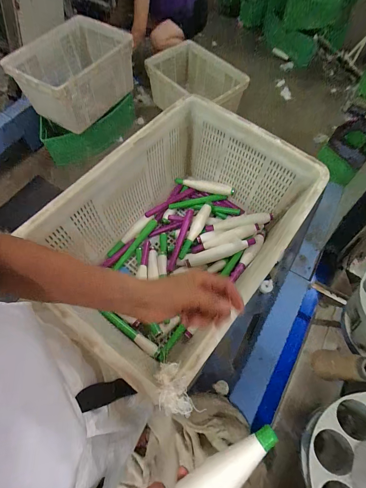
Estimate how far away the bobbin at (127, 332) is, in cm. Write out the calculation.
Endpoints: (103, 312), (157, 355)
Actual span ≈ 18.0 cm
Span in pixels = √((157 − 103)² + (355 − 312)²) = 69 px
Focal length ≈ 250 px
Distance = focal length × actual span ÷ span in pixels = 250 × 18.0 ÷ 69 = 65.2 cm
